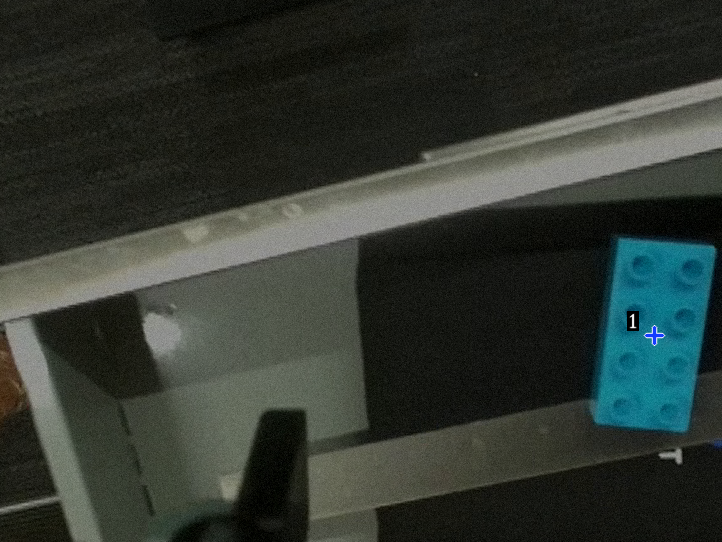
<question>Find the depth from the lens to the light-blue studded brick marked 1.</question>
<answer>318mm</answer>
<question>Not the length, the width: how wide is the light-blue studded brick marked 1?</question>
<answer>35mm</answer>
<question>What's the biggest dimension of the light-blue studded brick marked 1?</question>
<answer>66mm</answer>
